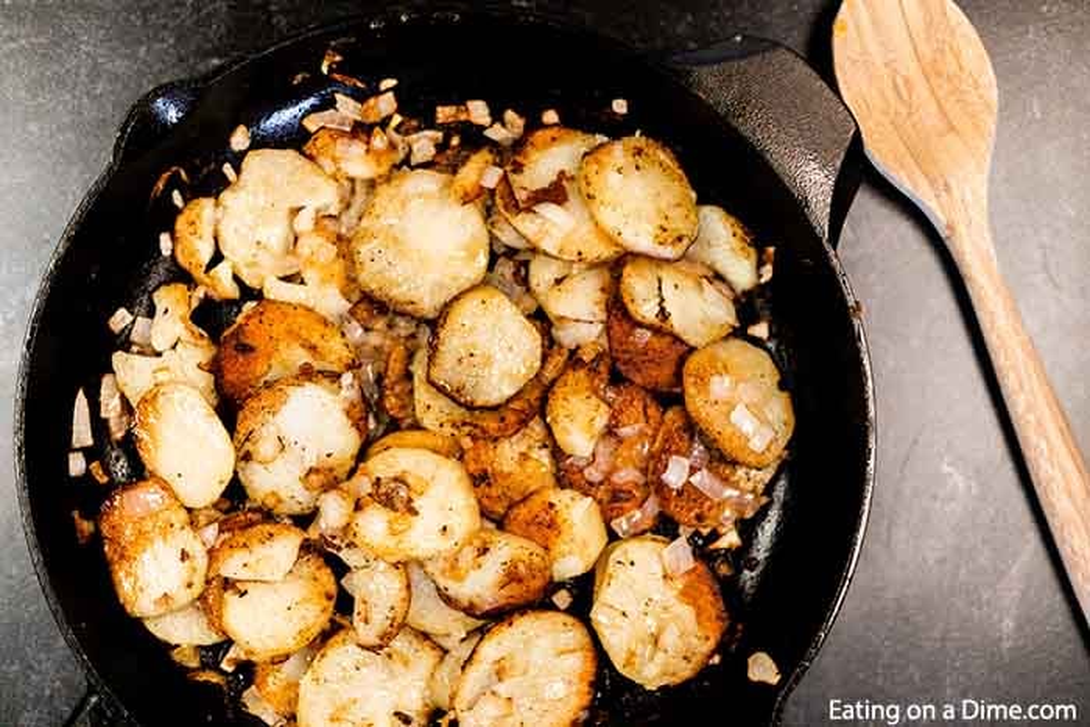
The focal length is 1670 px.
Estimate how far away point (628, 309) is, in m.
0.615
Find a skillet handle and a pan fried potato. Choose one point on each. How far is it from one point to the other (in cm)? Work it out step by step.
Skillet handle: at (782, 120), depth: about 63.3 cm
Pan fried potato: at (654, 614), depth: about 62.3 cm
Difference in the image plane: about 19.2 cm
Depth difference = 63.3 - 62.3 = 1.0 cm
Straight-line distance = sqrt(difference in the image plane^2 + depth difference^2) = sqrt(19.2^2 + 1.0^2) = 19.2 cm
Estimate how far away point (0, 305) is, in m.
0.673
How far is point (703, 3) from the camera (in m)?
0.683
